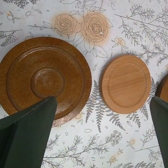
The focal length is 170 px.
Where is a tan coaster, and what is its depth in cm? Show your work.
Location: (125, 83)
Edge pixels: (125, 54), (125, 114)
Size in the image = 114 - 54 = 60 px
True size: about 8.9 cm
Depth = focal length * true size / size in the image = 170 * 8.9 / 60 = 25.2 cm
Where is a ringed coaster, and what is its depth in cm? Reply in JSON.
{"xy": [43, 79], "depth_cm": 20.2}
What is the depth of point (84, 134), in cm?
23.7
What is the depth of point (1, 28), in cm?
18.5
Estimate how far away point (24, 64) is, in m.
0.189
